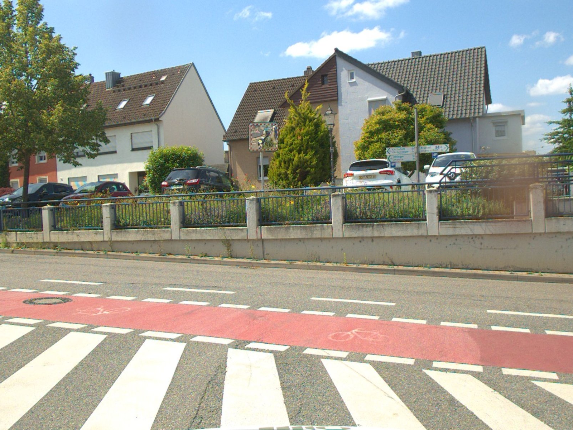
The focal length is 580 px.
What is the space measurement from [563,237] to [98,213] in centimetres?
1404

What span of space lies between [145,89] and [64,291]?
40.0 m

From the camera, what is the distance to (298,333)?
7.33 m

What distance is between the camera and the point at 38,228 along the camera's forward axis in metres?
20.4

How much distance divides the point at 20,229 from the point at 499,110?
2714 cm

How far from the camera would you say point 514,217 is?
1481 centimetres

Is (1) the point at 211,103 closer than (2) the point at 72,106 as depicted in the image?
No

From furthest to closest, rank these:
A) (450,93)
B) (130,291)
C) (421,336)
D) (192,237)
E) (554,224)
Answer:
(450,93), (192,237), (554,224), (130,291), (421,336)

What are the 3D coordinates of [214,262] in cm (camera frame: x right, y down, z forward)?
(-210, 134, 1692)

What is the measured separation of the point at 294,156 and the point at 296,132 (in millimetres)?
1622

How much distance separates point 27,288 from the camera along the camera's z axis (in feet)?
34.9

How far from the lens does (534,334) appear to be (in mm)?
7668

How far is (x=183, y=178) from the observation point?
21090 millimetres

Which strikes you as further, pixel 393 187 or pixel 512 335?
pixel 393 187

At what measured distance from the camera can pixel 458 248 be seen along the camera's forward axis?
50.2 ft

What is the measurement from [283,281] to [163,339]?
597 centimetres

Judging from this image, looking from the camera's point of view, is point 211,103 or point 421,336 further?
point 211,103

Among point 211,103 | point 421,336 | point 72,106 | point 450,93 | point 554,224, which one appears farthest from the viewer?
point 211,103

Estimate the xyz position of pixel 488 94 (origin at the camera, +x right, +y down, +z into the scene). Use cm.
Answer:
(1449, -825, 4180)

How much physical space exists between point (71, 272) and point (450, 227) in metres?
9.56

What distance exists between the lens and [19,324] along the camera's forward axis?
292 inches

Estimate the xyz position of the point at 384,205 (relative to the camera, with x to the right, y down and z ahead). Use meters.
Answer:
(2.76, -0.27, 16.30)

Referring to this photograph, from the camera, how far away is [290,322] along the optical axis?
8065 millimetres
